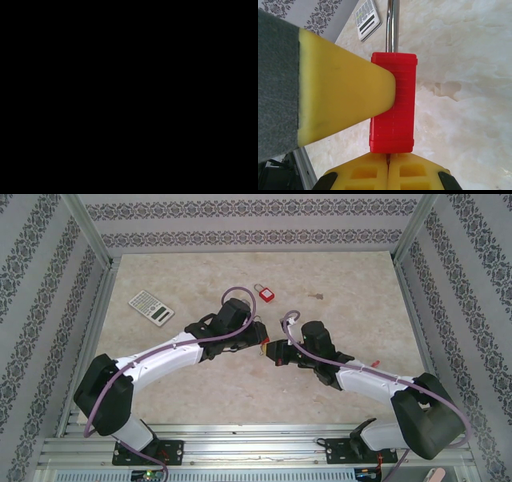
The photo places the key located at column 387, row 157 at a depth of 8 cm.
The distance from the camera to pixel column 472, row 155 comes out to 17 cm.
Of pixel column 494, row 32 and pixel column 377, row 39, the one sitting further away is pixel column 377, row 39.
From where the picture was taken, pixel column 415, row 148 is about 22 cm away.
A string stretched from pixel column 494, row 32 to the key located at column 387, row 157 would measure 22 cm.
